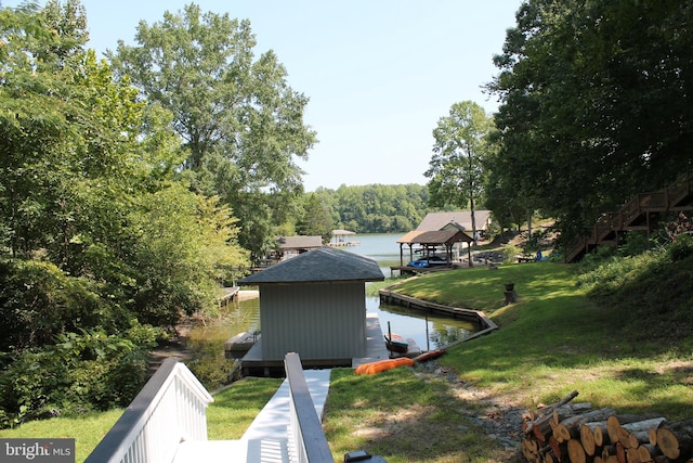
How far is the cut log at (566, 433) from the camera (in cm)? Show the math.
Edge pixels: (553, 432), (578, 432)
Physical span ≈ 24.1 cm
Apparent span = 578 − 553 = 25 px
Focal length ≈ 490 px
Depth = focal length × physical span ÷ apparent span = 490 × 24.1 ÷ 25 = 472.4 cm
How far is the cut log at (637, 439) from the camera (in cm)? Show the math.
Edge pixels: (627, 439), (648, 439)
Physical span ≈ 17.9 cm
Apparent span = 648 − 627 = 21 px
Depth = focal length × physical span ÷ apparent span = 490 × 17.9 ÷ 21 = 417.7 cm
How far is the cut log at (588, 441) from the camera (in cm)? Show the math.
Edge pixels: (586, 423), (589, 456)
Physical span ≈ 30.1 cm
Apparent span = √((589 − 586)² + (456 − 423)²) = 33 px
Depth = focal length × physical span ÷ apparent span = 490 × 30.1 ÷ 33 = 446.9 cm
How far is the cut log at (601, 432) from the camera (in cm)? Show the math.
Edge pixels: (598, 423), (602, 445)
Physical span ≈ 20.1 cm
Apparent span = √((602 − 598)² + (445 − 423)²) = 22 px
Depth = focal length × physical span ÷ apparent span = 490 × 20.1 ÷ 22 = 447.7 cm
